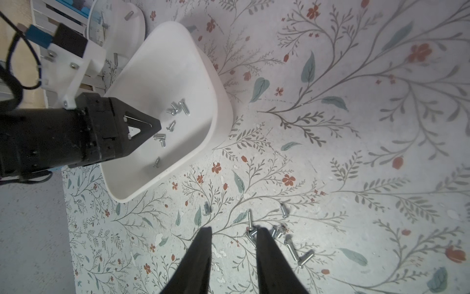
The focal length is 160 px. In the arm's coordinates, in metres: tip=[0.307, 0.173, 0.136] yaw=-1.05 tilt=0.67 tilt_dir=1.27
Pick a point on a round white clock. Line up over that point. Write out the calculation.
Round white clock: pixel (117, 28)
Going straight down, the gripper lands at: (281, 188)
Gap right in the image ≈ -0.261 m
Gap up in the image ≈ 0.234 m
Image right, in the arm's axes = (cos(yaw), sin(yaw)) = (cos(-1.05), sin(-1.05)) = (0.498, -0.867)
Image up, in the arm's axes = (-sin(yaw), cos(yaw)) = (0.867, 0.498)
Move = gap right * image right + gap up * image up = -0.261 * (0.498, -0.867) + 0.234 * (0.867, 0.498) = (0.073, 0.343) m
New position = tip + move = (0.307, 0.173) + (0.073, 0.343) = (0.380, 0.516) m
Distance to move = sqrt(0.073^2 + 0.343^2) = 0.351 m
Already lined up (within 0.02 m)? 0.351 >= 0.02, so no
